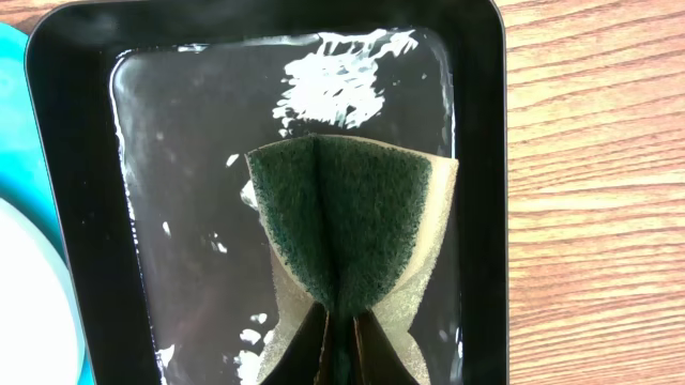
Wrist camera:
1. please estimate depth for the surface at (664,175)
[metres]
0.192
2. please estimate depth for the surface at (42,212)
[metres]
0.176
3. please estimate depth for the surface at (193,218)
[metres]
0.180
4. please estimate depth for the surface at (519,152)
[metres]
0.186
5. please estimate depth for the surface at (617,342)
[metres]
0.206
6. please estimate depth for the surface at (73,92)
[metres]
0.147
